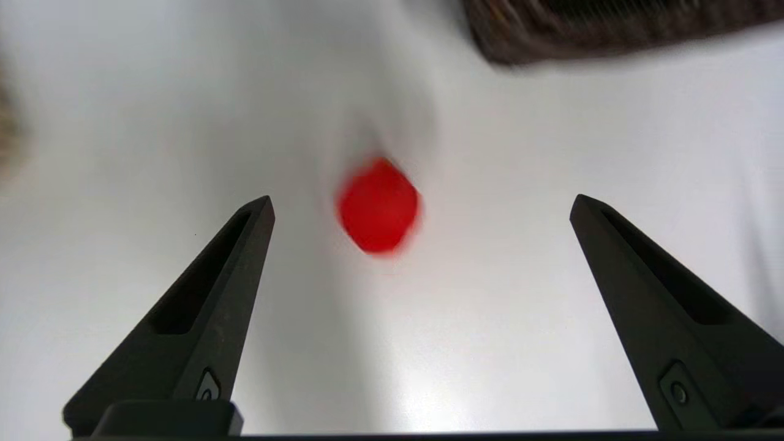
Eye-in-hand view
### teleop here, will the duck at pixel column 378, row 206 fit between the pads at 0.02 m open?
no

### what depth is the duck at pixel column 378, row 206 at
195 mm

